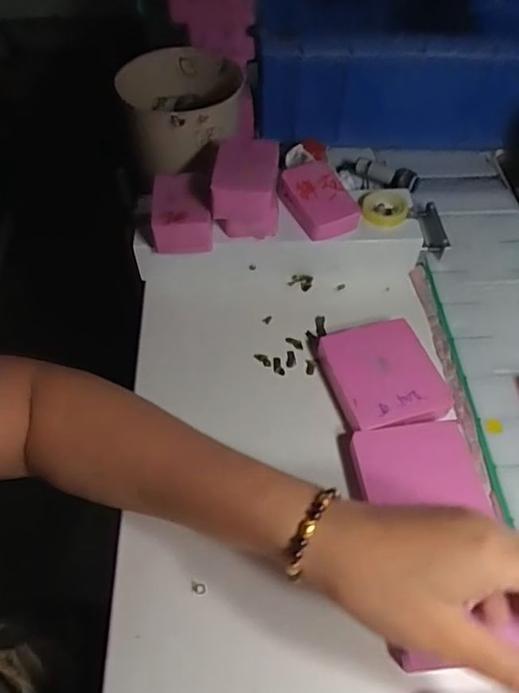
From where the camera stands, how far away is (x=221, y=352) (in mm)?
560

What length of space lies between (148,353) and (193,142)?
0.217 m

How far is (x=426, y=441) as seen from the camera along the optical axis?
0.384 meters

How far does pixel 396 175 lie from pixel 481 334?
190 mm

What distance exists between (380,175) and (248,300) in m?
0.194

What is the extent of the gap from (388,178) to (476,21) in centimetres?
15.9

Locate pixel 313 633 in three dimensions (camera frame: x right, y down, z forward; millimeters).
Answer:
(33, 177, 328)

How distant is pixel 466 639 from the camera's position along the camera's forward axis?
0.774ft

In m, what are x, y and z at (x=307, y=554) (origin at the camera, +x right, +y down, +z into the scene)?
(0.023, 0.100, 0.256)

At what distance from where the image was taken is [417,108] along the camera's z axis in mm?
573

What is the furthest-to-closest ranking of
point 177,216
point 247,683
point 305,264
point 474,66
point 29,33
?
point 29,33
point 474,66
point 305,264
point 177,216
point 247,683

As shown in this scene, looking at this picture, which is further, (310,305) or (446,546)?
(310,305)

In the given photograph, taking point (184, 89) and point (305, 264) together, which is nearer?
point (305, 264)

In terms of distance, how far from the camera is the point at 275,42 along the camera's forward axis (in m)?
0.531

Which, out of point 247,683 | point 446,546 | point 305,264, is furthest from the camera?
point 305,264

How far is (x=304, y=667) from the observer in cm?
31.8

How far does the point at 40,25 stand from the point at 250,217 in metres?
0.786

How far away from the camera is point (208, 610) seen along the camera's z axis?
13.23 inches

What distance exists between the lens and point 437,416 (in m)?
0.394

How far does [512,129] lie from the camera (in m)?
0.593

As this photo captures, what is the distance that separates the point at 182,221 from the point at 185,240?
0.052ft

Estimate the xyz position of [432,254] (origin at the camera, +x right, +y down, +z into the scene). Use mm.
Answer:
(161, -86, 495)

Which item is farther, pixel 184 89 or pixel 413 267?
pixel 184 89
